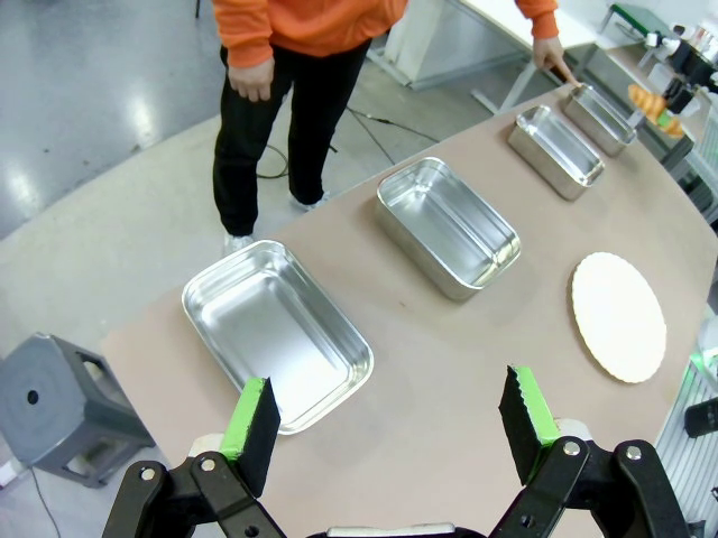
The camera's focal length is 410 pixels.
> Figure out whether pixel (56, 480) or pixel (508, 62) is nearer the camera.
Pixel (56, 480).
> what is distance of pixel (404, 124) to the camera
1.96 metres.
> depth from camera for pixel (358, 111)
1.93 metres.
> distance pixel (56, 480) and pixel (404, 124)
2.13 metres.
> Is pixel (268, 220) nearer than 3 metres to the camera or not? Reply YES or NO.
YES.
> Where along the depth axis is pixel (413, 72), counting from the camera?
2.05 metres.
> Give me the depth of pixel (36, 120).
1.49 metres.
